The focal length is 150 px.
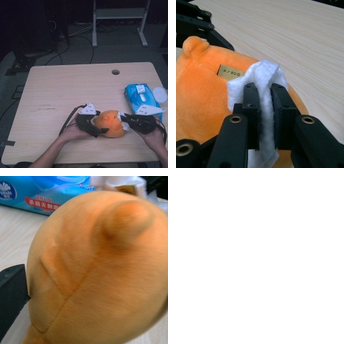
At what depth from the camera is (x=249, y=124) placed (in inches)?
2.89

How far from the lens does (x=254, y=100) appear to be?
79mm

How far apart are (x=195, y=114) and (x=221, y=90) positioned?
23mm

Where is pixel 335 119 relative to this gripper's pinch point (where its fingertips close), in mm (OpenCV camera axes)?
(100, 41, 98)

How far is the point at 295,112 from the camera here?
74 millimetres

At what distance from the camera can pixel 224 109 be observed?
10.0 centimetres

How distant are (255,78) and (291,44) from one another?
251 millimetres

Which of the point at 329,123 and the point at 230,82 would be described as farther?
the point at 329,123

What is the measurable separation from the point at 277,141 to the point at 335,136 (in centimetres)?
14.8

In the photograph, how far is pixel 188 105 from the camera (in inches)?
3.86

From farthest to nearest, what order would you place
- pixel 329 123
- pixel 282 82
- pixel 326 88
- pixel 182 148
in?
pixel 326 88 > pixel 329 123 > pixel 282 82 > pixel 182 148

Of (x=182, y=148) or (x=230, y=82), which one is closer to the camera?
(x=182, y=148)

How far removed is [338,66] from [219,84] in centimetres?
24.5

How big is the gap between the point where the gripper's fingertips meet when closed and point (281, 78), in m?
0.022

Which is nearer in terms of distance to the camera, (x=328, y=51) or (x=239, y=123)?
(x=239, y=123)

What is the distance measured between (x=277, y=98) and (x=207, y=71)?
5.9 cm

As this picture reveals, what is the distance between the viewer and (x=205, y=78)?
4.23 inches

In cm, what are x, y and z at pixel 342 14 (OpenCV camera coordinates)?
(22.0, -18.7, 42.5)

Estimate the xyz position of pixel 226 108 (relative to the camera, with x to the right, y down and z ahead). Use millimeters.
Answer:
(-23, 16, 101)

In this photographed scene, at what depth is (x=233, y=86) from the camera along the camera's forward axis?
0.097m

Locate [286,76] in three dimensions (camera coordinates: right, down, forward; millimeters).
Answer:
(45, -12, 264)

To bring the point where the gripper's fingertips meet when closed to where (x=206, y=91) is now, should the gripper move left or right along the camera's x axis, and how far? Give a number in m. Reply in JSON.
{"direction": "left", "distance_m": 0.037}

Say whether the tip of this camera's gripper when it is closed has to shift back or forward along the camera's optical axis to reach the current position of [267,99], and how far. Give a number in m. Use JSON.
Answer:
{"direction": "back", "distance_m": 0.021}

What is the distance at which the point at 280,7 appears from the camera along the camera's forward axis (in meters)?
0.461

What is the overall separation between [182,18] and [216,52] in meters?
0.090

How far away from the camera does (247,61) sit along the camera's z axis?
0.132 meters

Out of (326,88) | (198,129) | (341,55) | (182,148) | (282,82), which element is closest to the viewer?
(182,148)
